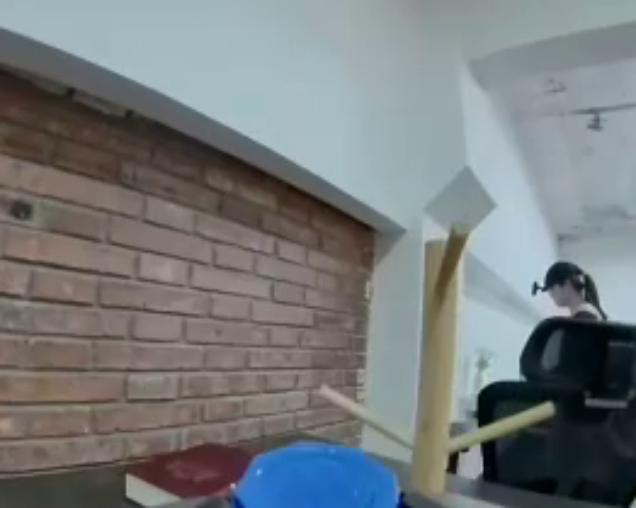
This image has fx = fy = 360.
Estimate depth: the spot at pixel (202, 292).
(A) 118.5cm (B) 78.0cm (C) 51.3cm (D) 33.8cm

B

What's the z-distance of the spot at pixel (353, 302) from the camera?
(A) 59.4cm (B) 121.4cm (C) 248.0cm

B

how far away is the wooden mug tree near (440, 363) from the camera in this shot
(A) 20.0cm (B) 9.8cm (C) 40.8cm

A

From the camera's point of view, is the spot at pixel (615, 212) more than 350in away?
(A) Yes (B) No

B

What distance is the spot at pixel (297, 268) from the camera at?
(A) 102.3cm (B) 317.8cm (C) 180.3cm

A

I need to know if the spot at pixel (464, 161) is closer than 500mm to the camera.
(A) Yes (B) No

B

